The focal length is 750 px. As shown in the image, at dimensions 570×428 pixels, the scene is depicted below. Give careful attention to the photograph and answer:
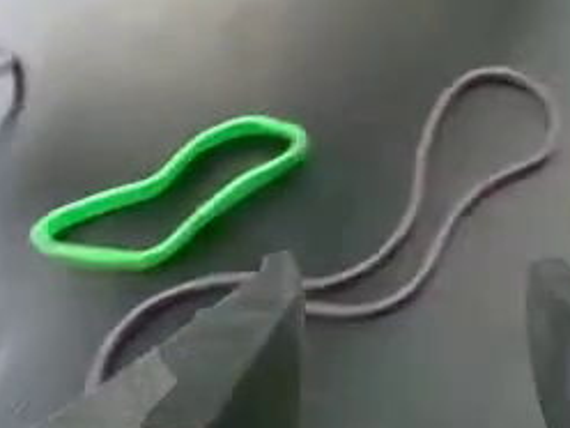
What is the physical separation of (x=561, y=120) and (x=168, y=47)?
0.411ft

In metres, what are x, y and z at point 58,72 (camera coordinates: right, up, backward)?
(-0.073, 0.047, -0.248)

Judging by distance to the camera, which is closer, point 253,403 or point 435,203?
point 253,403

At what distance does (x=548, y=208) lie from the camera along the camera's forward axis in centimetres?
18.3

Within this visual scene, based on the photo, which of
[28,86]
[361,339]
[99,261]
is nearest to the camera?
[361,339]

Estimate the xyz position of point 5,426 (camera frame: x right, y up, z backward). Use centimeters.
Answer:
(-6.7, -5.1, -18.9)

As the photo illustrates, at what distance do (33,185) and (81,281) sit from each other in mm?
39

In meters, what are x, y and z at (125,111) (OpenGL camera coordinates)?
(-0.048, 0.032, -0.232)

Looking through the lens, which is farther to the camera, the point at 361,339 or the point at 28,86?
the point at 28,86

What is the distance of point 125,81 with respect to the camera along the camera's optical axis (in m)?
0.239

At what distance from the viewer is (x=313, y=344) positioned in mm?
180

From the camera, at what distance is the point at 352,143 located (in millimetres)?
206

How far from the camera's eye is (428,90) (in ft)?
0.689

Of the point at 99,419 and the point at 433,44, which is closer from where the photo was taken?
the point at 99,419

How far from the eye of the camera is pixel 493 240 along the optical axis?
0.182 m

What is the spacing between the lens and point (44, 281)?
0.208m

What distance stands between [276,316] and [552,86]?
0.478 ft

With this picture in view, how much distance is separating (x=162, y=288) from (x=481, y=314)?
8.1cm

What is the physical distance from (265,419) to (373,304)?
0.101 metres

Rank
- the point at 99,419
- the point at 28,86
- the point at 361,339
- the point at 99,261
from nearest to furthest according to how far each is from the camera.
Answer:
the point at 99,419 → the point at 361,339 → the point at 99,261 → the point at 28,86

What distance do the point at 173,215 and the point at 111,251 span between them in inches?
0.74

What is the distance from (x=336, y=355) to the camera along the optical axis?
0.177 m

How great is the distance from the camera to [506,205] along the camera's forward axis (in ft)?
0.610
